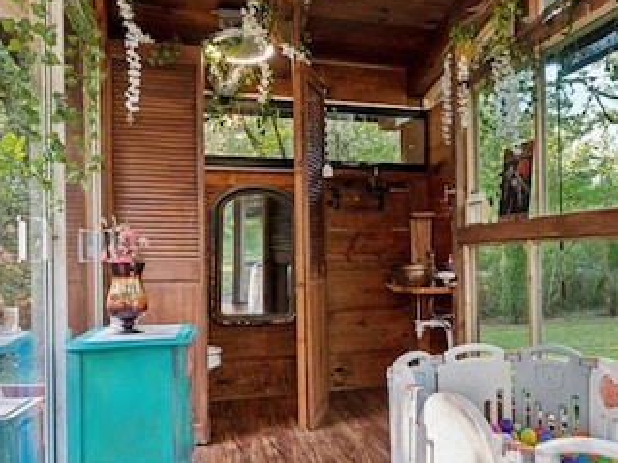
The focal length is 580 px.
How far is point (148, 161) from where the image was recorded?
3.80 m

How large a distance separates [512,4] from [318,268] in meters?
2.13

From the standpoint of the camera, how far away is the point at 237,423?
13.5 ft

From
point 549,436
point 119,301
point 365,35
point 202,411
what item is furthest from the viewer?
point 365,35

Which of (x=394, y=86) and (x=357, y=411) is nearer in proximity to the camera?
(x=357, y=411)

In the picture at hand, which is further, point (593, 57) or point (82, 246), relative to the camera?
point (82, 246)

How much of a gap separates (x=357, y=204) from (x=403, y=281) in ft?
2.57

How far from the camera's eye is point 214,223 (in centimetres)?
479

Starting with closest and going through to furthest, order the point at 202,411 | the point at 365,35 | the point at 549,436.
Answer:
the point at 549,436 < the point at 202,411 < the point at 365,35

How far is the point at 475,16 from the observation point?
11.6 ft

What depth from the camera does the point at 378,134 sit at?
5.02 metres

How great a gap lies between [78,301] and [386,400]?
2446 mm

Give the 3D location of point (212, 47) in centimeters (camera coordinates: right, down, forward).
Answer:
(-57, -117, 398)

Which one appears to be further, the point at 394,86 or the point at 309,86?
the point at 394,86

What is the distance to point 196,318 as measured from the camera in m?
3.75

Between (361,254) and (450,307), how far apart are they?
88 cm

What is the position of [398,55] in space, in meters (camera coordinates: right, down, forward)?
(0.76, -1.45, 4.80)

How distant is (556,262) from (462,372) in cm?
83

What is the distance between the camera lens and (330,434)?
3722mm

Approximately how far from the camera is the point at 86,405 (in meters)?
2.62

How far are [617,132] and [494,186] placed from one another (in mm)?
1218

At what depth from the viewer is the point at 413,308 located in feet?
16.3

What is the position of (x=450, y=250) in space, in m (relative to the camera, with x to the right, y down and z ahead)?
(1.19, 0.16, 4.66)
